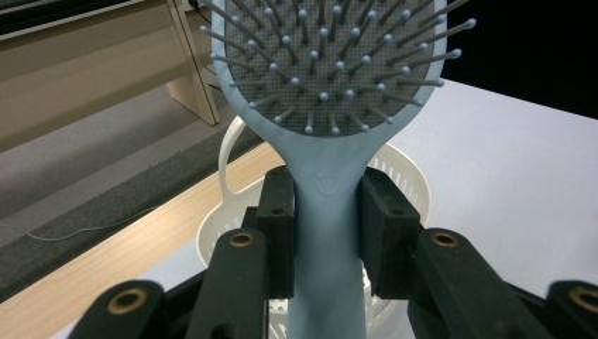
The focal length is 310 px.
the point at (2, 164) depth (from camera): 165 centimeters
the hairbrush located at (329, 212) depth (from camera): 9 centimeters
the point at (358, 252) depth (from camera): 10 centimeters
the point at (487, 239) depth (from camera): 29 centimeters
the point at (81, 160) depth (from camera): 162 centimeters
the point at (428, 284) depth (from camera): 6 centimeters
